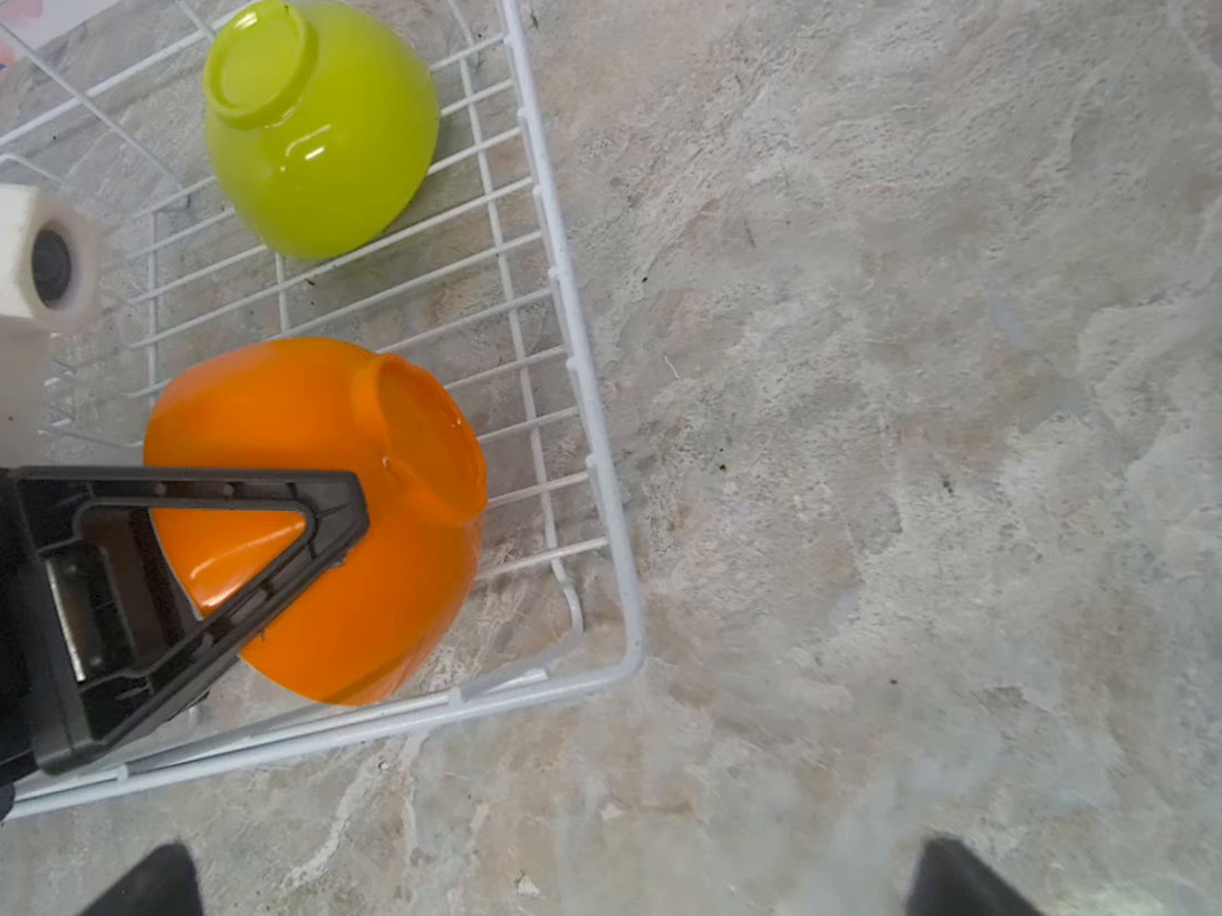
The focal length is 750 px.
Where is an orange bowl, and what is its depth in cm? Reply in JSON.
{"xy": [396, 598], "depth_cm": 21.4}
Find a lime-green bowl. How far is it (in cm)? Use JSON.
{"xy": [319, 125], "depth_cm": 31.0}
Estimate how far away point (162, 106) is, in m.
0.459
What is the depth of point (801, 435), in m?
0.285
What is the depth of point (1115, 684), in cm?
23.5
